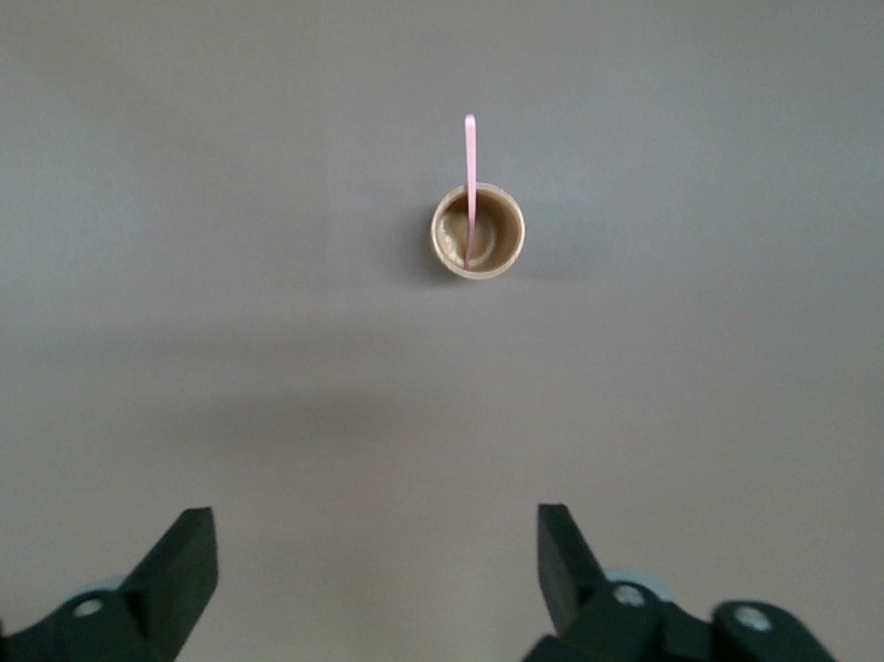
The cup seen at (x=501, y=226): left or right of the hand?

From what I can see, right.

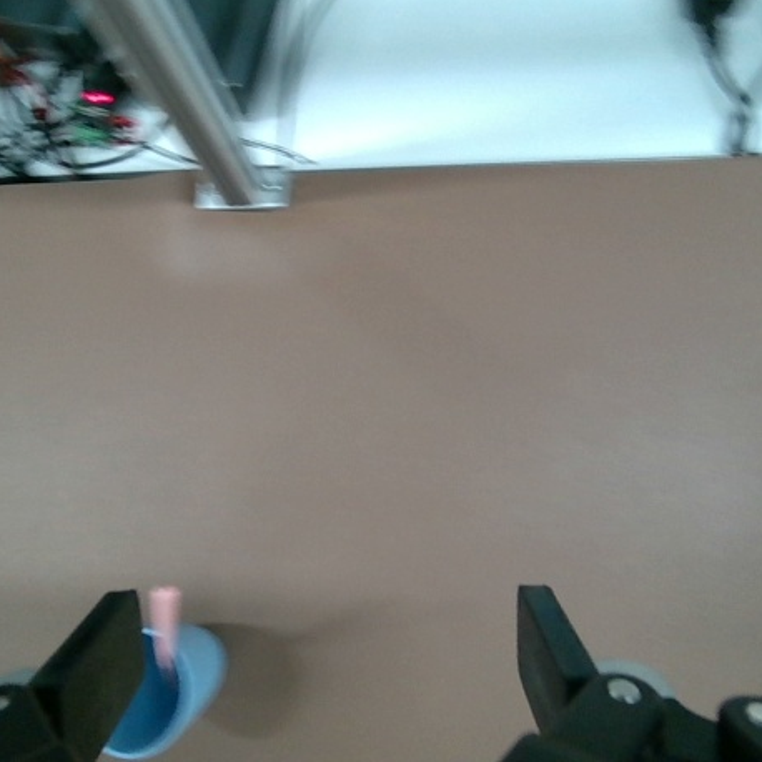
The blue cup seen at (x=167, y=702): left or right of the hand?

From what I can see, left.

